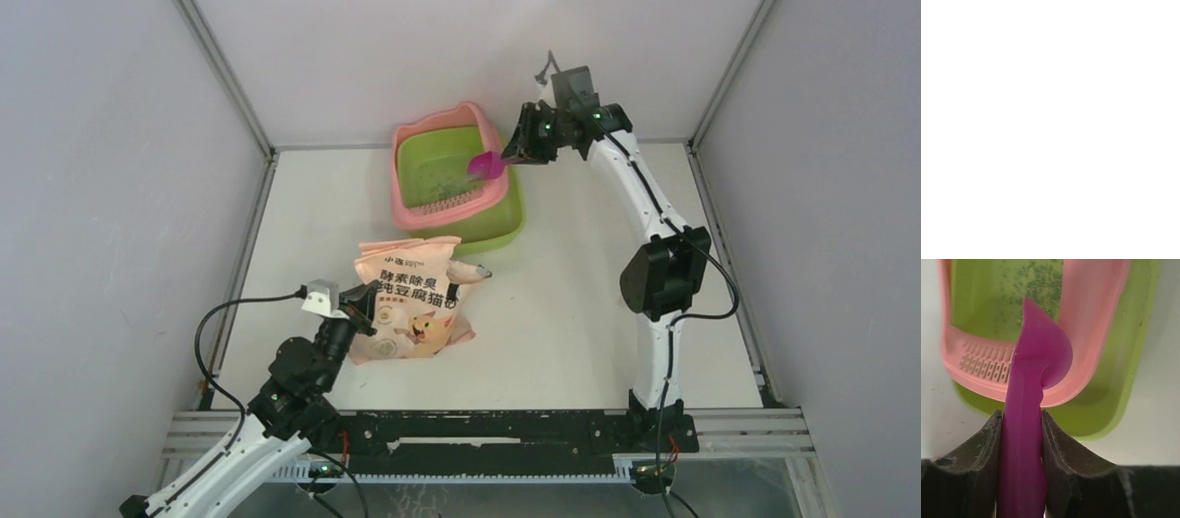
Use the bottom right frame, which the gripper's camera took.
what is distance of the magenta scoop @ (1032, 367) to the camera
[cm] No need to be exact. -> 16 centimeters
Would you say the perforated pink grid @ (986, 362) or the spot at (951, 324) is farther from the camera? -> The spot at (951, 324)
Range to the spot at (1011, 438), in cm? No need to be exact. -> 12 centimeters
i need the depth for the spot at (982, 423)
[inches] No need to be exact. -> 18 inches
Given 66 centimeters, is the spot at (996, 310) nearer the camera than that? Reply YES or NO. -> YES
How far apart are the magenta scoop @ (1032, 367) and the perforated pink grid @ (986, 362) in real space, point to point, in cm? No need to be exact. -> 16 centimeters
